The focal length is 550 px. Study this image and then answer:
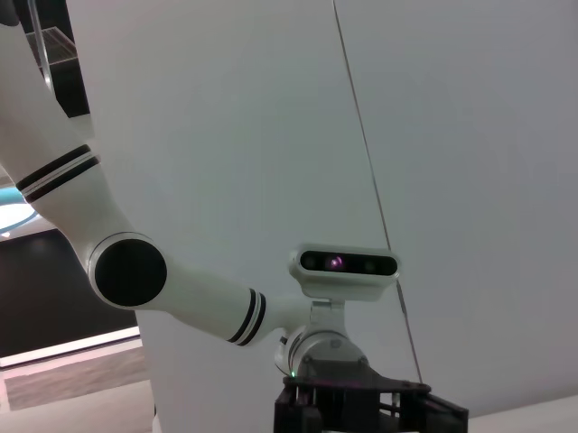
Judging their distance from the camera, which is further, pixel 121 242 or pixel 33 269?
pixel 33 269

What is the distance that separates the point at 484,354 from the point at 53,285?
12.528 ft

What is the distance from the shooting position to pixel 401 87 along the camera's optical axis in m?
0.838

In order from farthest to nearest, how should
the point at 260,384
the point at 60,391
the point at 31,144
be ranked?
the point at 60,391, the point at 260,384, the point at 31,144

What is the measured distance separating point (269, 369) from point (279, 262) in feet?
0.507

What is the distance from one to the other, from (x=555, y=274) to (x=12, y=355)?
407.5 centimetres

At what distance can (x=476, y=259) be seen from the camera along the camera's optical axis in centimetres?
82.3

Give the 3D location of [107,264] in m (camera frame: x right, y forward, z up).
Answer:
(-0.158, 0.463, -0.039)

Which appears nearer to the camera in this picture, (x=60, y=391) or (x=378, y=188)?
(x=378, y=188)

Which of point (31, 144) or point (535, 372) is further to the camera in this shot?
point (535, 372)

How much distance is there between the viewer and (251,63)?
2.760 ft

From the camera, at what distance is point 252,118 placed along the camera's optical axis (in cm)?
83.8

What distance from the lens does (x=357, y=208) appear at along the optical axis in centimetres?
82.8

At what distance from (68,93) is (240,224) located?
3.479 m

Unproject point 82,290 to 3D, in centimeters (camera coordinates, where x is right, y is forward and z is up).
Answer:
(-155.3, 403.0, -53.4)

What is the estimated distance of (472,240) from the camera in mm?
825

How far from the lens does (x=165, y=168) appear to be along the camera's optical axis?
839 mm

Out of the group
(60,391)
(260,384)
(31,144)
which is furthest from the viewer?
(60,391)

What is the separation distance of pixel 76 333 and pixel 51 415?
61.8 centimetres

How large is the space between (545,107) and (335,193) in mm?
344

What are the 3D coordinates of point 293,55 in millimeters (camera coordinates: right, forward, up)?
(-3, 840, 249)

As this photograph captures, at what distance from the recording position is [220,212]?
2.726 feet

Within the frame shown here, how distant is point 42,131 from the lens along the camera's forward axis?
0.442 meters
